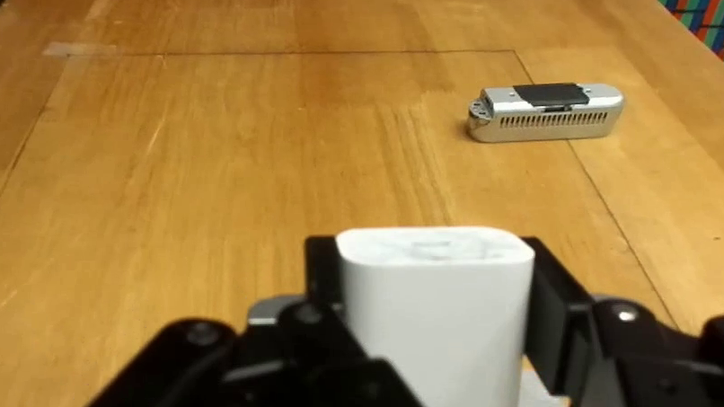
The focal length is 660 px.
Q1. I want to know how far the point at (675,10) is from the point at (137,10). Report lengths in mm. Tell me briefly.
A1. 709mm

Q2. which is nearer, the point at (306,99) or the point at (566,377)
Tell me briefly.
A2. The point at (566,377) is nearer the lens.

Q3. Can you tell if the point at (675,10) is more than 630mm away from the camera? Answer yes or no.
A3. yes

Q4. What's the camera depth reading for the point at (344,305) in mm? Tell me briefly.
A4. It's about 138mm away.

Q5. Need the farther of the point at (137,10) and the point at (684,150) from the camera. Tell me briefly.
A5. It's the point at (137,10).

Q6. Now find how far the point at (344,305) is from the point at (684,150). Report lengths in mm. Tell me briefly.
A6. My estimate is 331mm.

Q7. Could you tell me how far apart the point at (8,233) and the point at (566,377) really are in mm? Tell me briefly.
A7. Best guess: 271mm.

Q8. From the camera, how far is the point at (8,233) in mm? Tell me briefly.
A8. Somewhere near 305mm.

